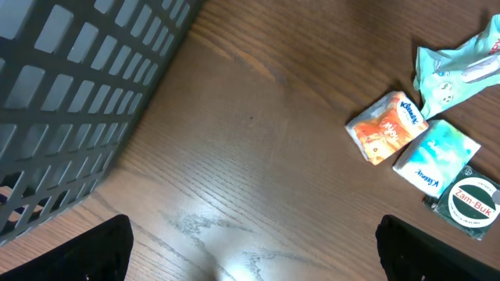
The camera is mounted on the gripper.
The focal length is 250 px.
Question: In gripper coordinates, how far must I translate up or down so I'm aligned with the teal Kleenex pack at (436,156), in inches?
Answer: Down by 2.5 inches.

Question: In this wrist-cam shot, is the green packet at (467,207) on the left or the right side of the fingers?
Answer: Right.

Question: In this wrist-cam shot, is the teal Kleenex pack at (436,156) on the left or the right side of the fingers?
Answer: Right.

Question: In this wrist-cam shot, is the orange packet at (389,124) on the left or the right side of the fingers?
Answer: Right.

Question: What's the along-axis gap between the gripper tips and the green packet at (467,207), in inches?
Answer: 5.8 inches.

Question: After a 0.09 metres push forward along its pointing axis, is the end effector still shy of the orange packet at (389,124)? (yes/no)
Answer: Yes.

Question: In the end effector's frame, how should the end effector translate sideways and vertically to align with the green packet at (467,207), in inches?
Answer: Right by 9.4 inches, down by 4.5 inches.

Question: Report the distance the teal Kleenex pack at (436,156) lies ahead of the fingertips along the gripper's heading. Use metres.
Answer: 0.168 metres.

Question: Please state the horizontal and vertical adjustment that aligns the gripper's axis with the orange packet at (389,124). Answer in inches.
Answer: Right by 5.9 inches, down by 1.2 inches.

